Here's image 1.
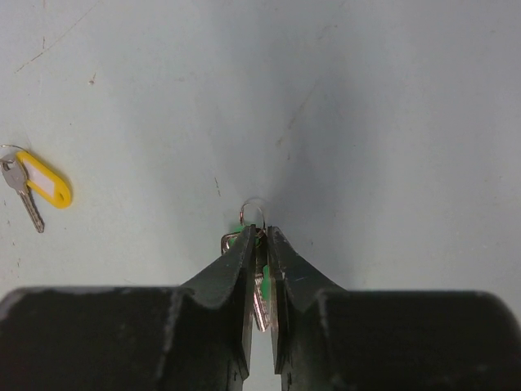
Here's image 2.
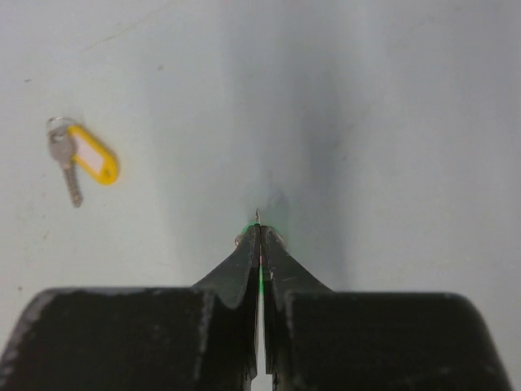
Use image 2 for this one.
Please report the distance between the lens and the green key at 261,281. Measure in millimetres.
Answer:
89 millimetres
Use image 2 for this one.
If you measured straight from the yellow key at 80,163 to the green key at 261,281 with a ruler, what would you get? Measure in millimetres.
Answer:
179 millimetres
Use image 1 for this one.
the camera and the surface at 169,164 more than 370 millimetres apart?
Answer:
No
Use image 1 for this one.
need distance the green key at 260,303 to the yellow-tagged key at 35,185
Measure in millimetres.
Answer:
165 millimetres
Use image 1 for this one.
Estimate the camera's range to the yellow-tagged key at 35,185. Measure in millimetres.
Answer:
208 millimetres
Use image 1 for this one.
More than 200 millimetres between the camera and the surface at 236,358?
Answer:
No
